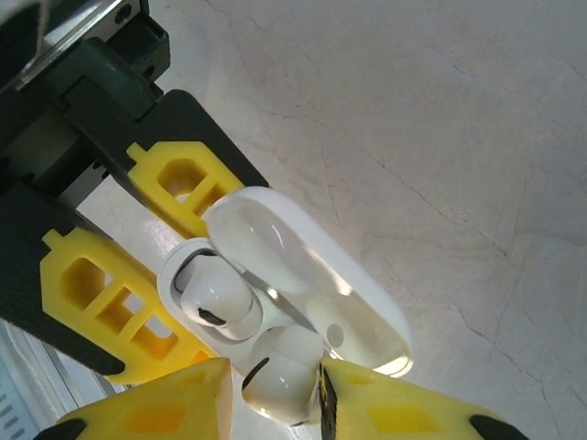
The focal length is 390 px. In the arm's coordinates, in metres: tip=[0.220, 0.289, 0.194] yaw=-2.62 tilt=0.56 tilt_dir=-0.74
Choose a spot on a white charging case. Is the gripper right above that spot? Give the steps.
White charging case: at (307, 281)
Going straight down, the gripper lands at: (275, 378)
Gap right in the picture: about 0.008 m
Gap up in the picture: about 0.023 m
Picture right, in the arm's axes = (cos(yaw), sin(yaw)) = (cos(-2.62), sin(-2.62)) = (-0.867, -0.498)
Picture up, in the arm's axes = (-sin(yaw), cos(yaw)) = (0.498, -0.867)
Move = gap right * picture right + gap up * picture up = 0.008 * (-0.867, -0.498) + 0.023 * (0.498, -0.867) = (0.005, -0.024) m
Target = tip + move = (0.220, 0.289) + (0.005, -0.024) = (0.225, 0.265) m
Distance to move = sqrt(0.005^2 + (-0.024)^2) = 0.025 m
Lined up (within 0.02 m)? 0.025 >= 0.02, so no
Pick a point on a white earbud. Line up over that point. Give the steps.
White earbud: at (220, 301)
Going straight down, the gripper lands at: (275, 378)
Gap right in the picture: about -0.011 m
Gap up in the picture: about 0.019 m
Picture right, in the arm's axes = (cos(yaw), sin(yaw)) = (cos(-2.62), sin(-2.62)) = (-0.867, -0.498)
Picture up, in the arm's axes = (-sin(yaw), cos(yaw)) = (0.498, -0.867)
Move = gap right * picture right + gap up * picture up = -0.011 * (-0.867, -0.498) + 0.019 * (0.498, -0.867) = (0.019, -0.011) m
Target = tip + move = (0.220, 0.289) + (0.019, -0.011) = (0.239, 0.278) m
Distance to move = sqrt(0.019^2 + (-0.011)^2) = 0.022 m
Already lined up (within 0.02 m)? 0.022 >= 0.02, so no
